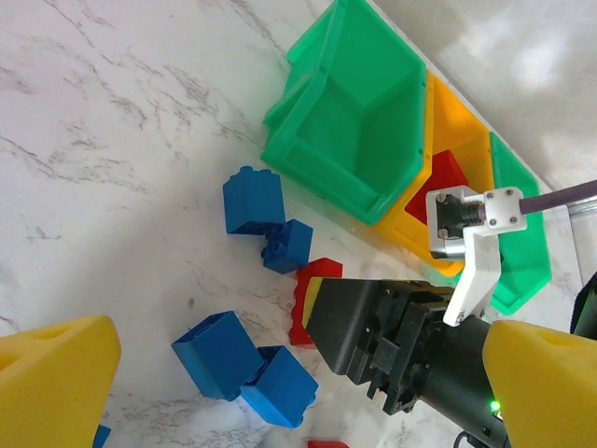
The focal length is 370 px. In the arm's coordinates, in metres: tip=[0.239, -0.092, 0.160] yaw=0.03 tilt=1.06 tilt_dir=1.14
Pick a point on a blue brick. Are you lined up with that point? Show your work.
Blue brick: at (216, 352)
Spot straight below the gripper: (134, 351)
Gap right in the image ≈ 0.037 m
Gap up in the image ≈ 0.000 m
Image right, in the arm's axes = (cos(yaw), sin(yaw)) = (cos(0.03), sin(0.03)) = (1.000, 0.030)
Image up, in the arm's axes = (-sin(yaw), cos(yaw)) = (-0.030, 1.000)
Move = gap right × image right + gap up × image up = 0.037 × (1.000, 0.030) + 0.000 × (-0.030, 1.000) = (0.037, 0.001) m
New position = tip + move = (0.239, -0.092) + (0.037, 0.001) = (0.276, -0.091) m
Distance to move = √(0.037² + 0.001²) = 0.037 m
Lined up (within 0.02 m)? 0.037 ≥ 0.02, so no
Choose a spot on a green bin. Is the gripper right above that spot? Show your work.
Green bin: at (347, 120)
Spot straight below the gripper: (134, 351)
Gap right in the image ≈ 0.178 m
Gap up in the image ≈ 0.242 m
Image right, in the arm's axes = (cos(yaw), sin(yaw)) = (cos(0.03), sin(0.03)) = (1.000, 0.030)
Image up, in the arm's axes = (-sin(yaw), cos(yaw)) = (-0.030, 1.000)
Move = gap right × image right + gap up × image up = 0.178 × (1.000, 0.030) + 0.242 × (-0.030, 1.000) = (0.171, 0.247) m
New position = tip + move = (0.239, -0.092) + (0.171, 0.247) = (0.410, 0.155) m
Distance to move = √(0.171² + 0.247²) = 0.300 m
Lined up (within 0.02 m)? 0.300 ≥ 0.02, so no
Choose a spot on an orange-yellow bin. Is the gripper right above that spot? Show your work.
Orange-yellow bin: at (452, 128)
Spot straight below the gripper: (134, 351)
Gap right in the image ≈ 0.297 m
Gap up in the image ≈ 0.255 m
Image right, in the arm's axes = (cos(yaw), sin(yaw)) = (cos(0.03), sin(0.03)) = (1.000, 0.030)
Image up, in the arm's axes = (-sin(yaw), cos(yaw)) = (-0.030, 1.000)
Move = gap right × image right + gap up × image up = 0.297 × (1.000, 0.030) + 0.255 × (-0.030, 1.000) = (0.289, 0.264) m
New position = tip + move = (0.239, -0.092) + (0.289, 0.264) = (0.528, 0.172) m
Distance to move = √(0.289² + 0.264²) = 0.391 m
Lined up (within 0.02 m)? 0.391 ≥ 0.02, so no
